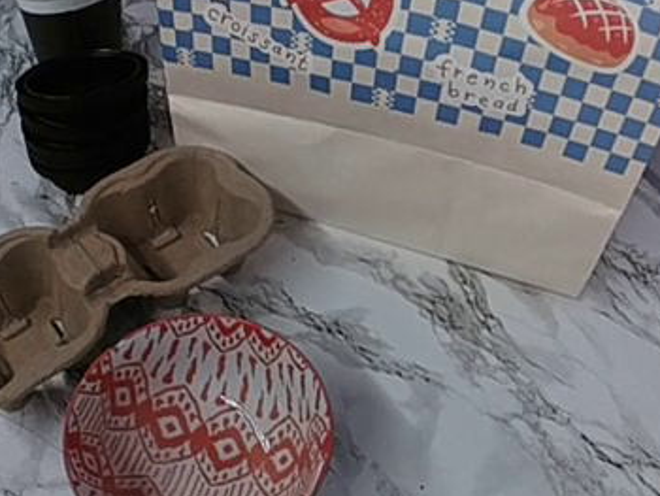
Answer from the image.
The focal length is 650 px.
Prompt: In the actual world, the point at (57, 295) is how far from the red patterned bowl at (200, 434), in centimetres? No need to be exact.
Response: 12 cm

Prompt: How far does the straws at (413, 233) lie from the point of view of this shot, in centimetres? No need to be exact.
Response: I don't see the straws anywhere in the frame.

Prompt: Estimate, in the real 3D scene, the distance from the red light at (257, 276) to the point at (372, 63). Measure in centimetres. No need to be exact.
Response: I'd need a view that shows the red light, and this one doesn't.

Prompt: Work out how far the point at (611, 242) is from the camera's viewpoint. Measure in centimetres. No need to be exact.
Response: 44 cm

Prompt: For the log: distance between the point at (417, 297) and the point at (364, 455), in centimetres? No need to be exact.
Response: 11 cm

